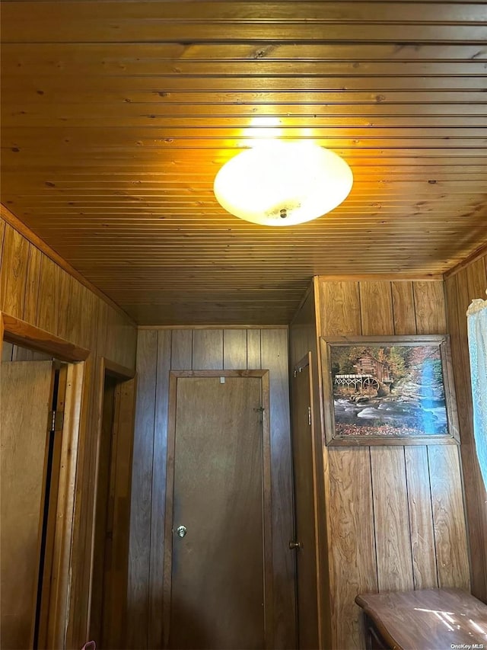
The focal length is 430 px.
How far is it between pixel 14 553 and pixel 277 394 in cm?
191

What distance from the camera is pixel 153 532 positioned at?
3025 millimetres

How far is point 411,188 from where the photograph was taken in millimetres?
1382

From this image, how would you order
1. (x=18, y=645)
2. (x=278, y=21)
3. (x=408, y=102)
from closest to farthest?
1. (x=278, y=21)
2. (x=408, y=102)
3. (x=18, y=645)

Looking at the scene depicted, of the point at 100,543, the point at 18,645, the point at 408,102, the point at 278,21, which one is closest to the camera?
the point at 278,21

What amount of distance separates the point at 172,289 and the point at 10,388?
96cm

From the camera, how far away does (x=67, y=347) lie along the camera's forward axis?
1.98 m

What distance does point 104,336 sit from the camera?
2.54m

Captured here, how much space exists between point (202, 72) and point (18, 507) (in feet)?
6.56

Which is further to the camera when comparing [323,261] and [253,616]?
[253,616]

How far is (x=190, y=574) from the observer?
117 inches

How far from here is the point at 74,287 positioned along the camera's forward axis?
2.11 meters

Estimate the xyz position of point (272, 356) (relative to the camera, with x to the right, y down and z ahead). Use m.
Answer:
(0.22, 0.24, 3.29)

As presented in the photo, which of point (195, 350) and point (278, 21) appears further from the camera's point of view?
point (195, 350)

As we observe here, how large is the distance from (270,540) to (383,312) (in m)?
1.88

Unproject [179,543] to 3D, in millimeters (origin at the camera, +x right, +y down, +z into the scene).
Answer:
(-453, 1539, 3002)

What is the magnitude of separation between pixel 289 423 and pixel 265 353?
0.55 meters

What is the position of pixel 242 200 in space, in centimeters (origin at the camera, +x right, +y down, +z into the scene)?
(0, -35, 118)

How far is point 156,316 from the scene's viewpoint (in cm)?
303

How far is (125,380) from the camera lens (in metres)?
3.18

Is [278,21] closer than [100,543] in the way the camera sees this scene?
Yes

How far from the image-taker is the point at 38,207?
4.83 ft

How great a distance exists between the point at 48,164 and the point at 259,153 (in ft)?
2.00
